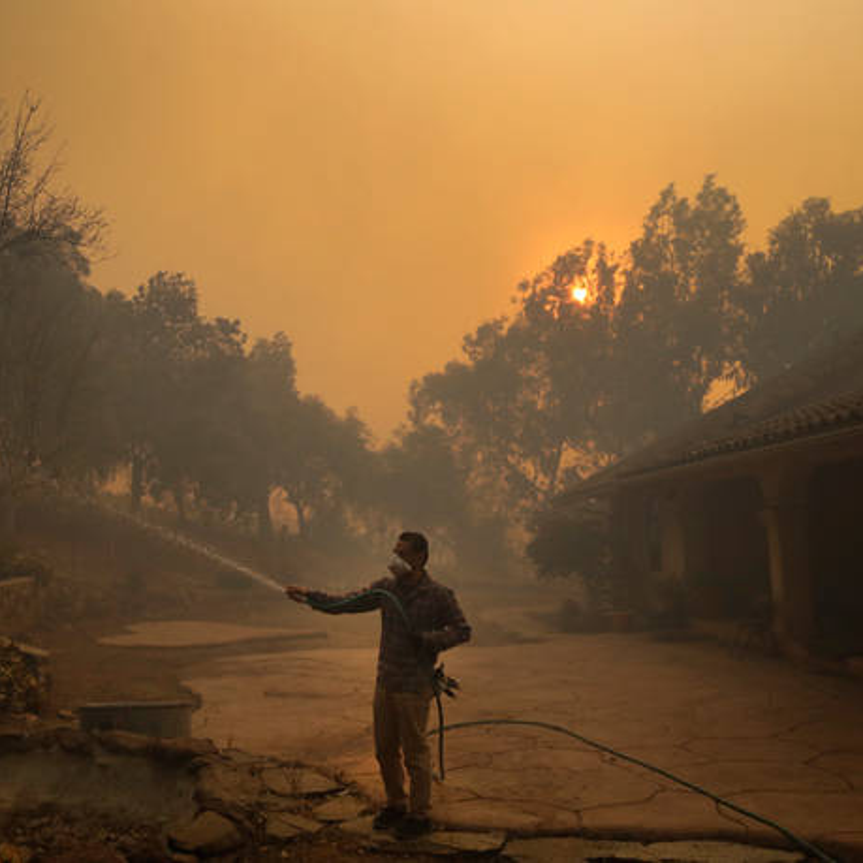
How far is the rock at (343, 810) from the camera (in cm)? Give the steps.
Edges: (314, 817), (365, 802)
Actual size ~ 33.8 cm
Size in the image = sqrt((365 - 314)**2 + (817 - 802)**2) = 53 px
Focal length ~ 730 px
Depth = focal length * actual size / size in the image = 730 * 33.8 / 53 = 465.5 cm
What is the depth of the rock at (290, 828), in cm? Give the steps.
Edges: (263, 826), (323, 826)
Actual size ~ 35.7 cm
Size in the image = 323 - 263 = 60 px
Depth = focal length * actual size / size in the image = 730 * 35.7 / 60 = 434.4 cm
